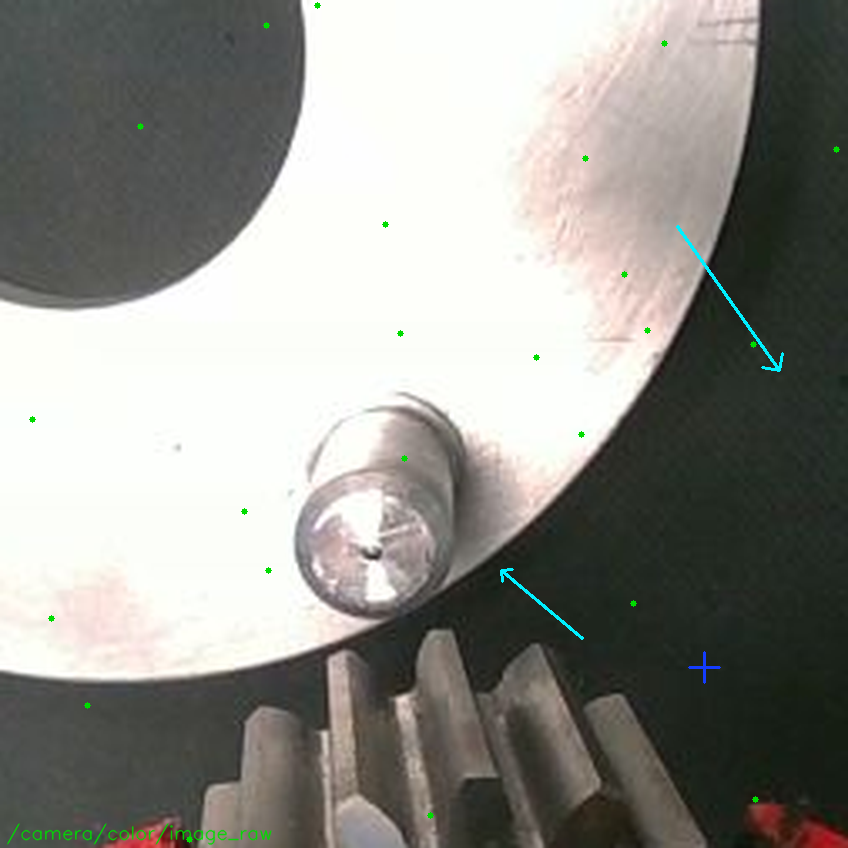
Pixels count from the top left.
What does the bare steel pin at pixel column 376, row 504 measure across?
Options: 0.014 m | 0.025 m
0.014 m

